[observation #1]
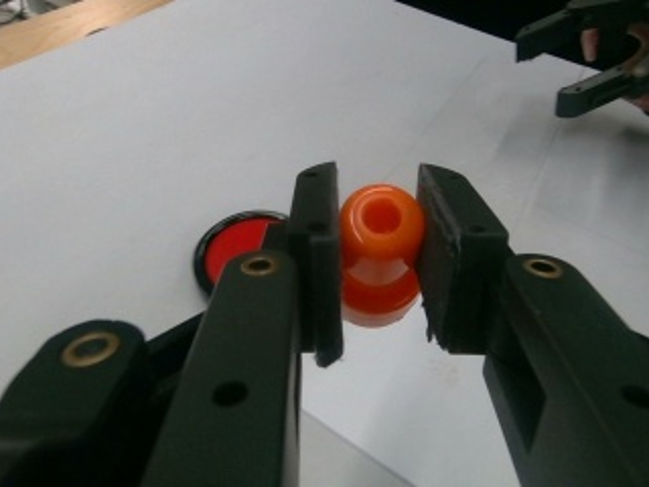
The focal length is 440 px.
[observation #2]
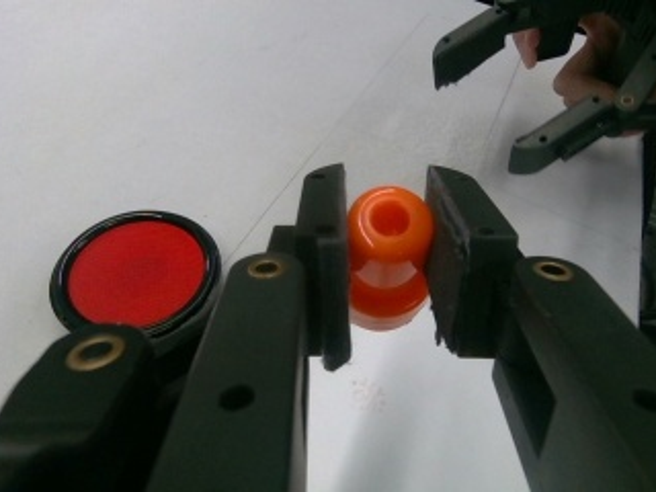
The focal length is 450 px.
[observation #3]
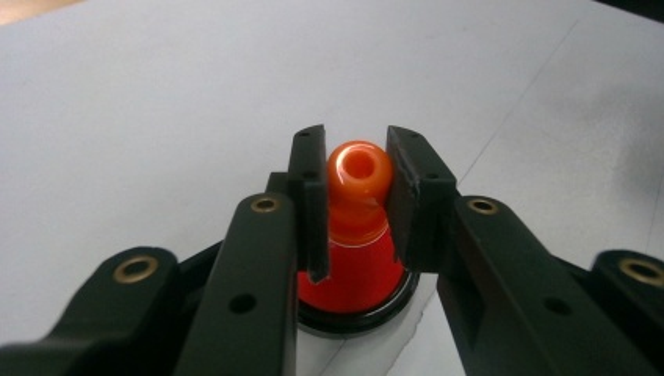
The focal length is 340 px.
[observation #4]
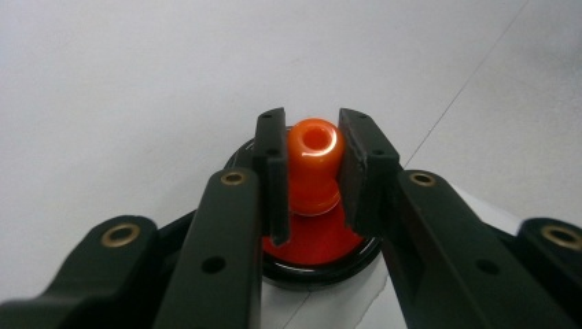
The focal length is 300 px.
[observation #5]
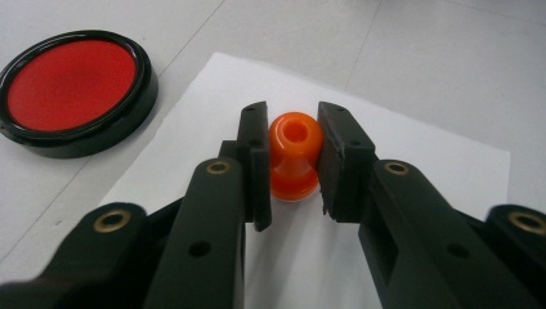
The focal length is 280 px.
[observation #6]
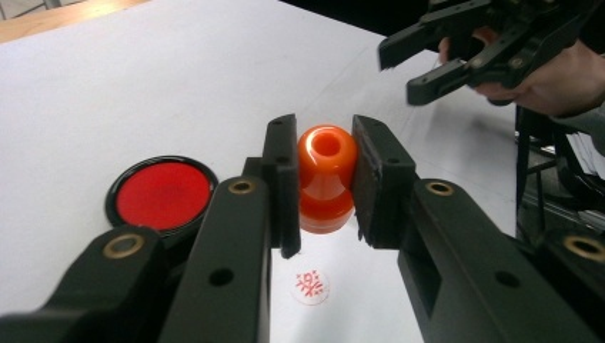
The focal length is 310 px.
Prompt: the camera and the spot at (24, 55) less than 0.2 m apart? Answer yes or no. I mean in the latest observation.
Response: No.

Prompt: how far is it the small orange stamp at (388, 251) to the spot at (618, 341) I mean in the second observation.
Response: About 0.050 m.

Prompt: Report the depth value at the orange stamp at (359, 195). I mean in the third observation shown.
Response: Depth: 0.095 m.

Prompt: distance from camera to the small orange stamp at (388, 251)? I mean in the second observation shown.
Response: Close to 0.100 m.

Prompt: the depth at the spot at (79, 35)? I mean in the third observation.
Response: About 0.227 m from the camera.

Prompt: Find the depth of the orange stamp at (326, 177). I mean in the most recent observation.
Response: It's 0.100 m away.

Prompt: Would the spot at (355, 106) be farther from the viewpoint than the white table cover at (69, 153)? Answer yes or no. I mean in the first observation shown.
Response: Yes.

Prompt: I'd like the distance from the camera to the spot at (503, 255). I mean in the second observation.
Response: About 0.082 m.

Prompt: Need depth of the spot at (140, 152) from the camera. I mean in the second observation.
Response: It's 0.258 m away.

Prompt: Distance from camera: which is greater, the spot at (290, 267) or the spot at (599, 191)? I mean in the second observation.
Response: The spot at (599, 191) lies farther out.

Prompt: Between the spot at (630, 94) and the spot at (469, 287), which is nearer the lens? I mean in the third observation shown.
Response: The spot at (469, 287) is nearer.

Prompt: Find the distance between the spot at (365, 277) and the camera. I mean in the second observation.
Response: About 0.106 m.

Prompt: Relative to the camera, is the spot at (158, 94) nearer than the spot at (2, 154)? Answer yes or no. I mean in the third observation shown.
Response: No.

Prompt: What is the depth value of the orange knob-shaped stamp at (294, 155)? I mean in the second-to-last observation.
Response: 0.094 m from the camera.

